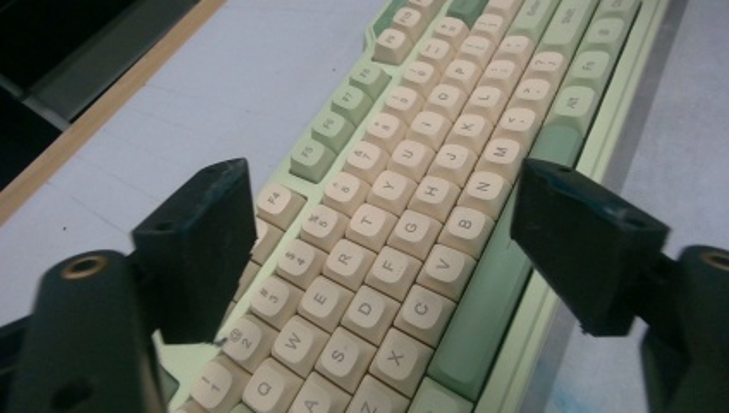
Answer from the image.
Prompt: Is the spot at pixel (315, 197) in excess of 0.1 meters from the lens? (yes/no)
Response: yes

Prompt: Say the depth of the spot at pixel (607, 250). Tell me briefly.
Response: Somewhere near 0.073 meters.

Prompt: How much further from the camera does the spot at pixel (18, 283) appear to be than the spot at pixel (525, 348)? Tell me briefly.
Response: Close to 0.132 meters.

